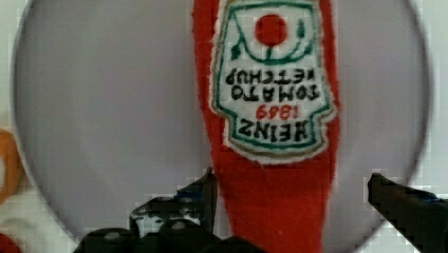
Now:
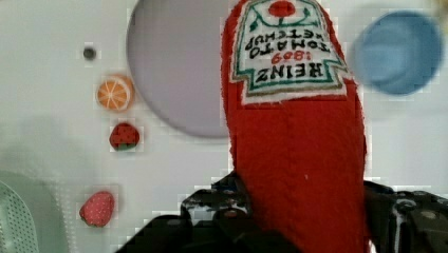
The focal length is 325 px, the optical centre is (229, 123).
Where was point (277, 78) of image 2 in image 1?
moved
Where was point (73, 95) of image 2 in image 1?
out of view
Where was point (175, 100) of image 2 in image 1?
out of view
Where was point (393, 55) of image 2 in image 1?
out of view
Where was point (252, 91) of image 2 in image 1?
moved
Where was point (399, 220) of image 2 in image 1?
on the gripper
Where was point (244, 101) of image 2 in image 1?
moved
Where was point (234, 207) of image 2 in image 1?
on the gripper
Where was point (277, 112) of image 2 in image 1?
moved
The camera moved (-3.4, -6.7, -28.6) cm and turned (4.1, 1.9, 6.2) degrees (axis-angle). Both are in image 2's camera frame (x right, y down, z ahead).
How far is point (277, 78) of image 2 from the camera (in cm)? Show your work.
In image 1: it moved, so can't triangulate
Depth by eye ≈ 14.0 cm
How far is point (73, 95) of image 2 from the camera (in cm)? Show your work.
In image 1: out of view, so can't triangulate
Depth by eye ≈ 47.4 cm
